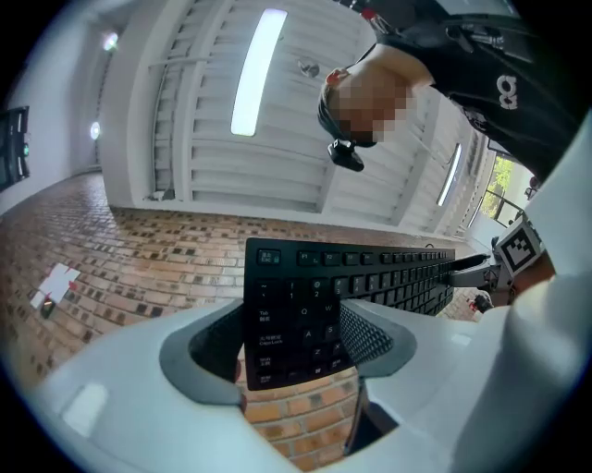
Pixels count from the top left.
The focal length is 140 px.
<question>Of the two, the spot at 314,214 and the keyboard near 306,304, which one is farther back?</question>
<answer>the spot at 314,214</answer>
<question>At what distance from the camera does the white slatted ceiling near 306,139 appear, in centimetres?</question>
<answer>~131.9cm</answer>
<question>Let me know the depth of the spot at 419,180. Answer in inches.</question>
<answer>~67.6in</answer>
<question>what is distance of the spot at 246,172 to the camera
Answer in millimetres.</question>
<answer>~1364mm</answer>
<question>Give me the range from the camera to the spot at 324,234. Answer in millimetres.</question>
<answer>~1164mm</answer>
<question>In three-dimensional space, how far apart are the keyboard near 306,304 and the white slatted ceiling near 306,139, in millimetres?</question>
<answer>~1618mm</answer>
